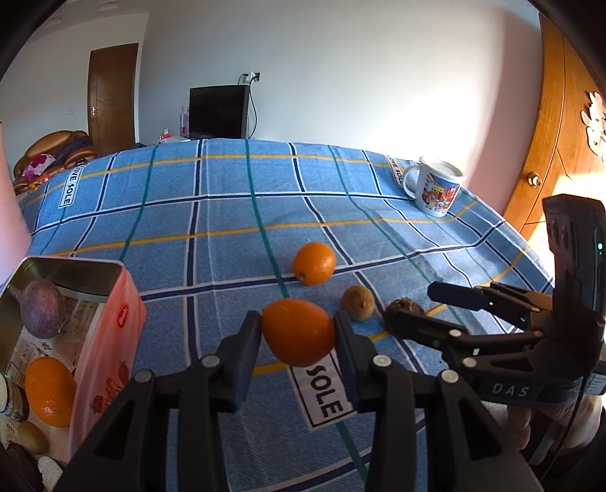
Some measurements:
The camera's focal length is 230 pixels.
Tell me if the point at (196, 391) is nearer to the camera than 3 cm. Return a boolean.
False
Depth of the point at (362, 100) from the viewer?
Around 98.0 cm.
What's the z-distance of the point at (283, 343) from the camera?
Around 10.5 cm.
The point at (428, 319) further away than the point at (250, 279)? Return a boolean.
False
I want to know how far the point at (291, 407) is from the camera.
Around 12.0 cm.
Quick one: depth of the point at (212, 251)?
Around 21.7 cm.
